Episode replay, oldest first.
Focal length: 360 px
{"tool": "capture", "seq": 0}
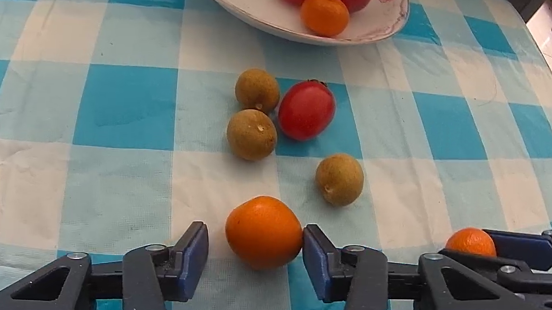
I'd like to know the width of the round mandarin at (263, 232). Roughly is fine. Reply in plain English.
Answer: 3 cm, roughly.
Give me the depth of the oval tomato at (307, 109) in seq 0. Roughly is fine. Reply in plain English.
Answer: Close to 20 cm.
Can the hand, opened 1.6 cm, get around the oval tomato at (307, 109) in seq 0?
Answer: No
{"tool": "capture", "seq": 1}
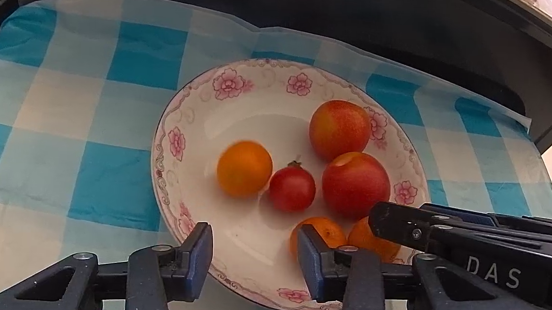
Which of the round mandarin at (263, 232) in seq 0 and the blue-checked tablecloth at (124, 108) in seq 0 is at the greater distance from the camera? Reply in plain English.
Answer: The blue-checked tablecloth is farther.
